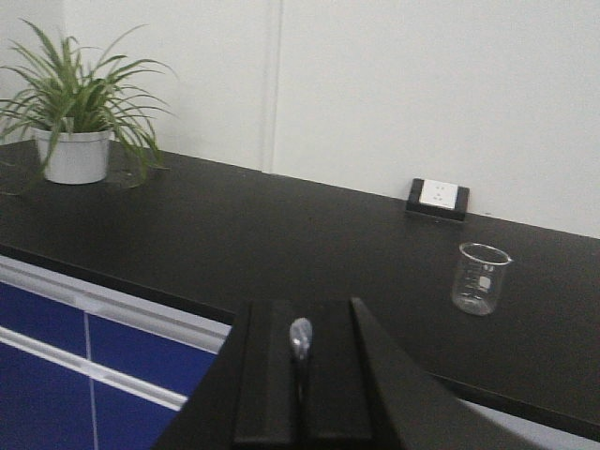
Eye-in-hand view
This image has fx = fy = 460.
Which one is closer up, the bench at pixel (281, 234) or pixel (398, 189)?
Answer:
The bench at pixel (281, 234).
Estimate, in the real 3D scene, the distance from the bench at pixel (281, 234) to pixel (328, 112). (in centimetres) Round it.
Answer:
48 centimetres.
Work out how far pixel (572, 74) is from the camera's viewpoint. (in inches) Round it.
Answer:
43 inches.
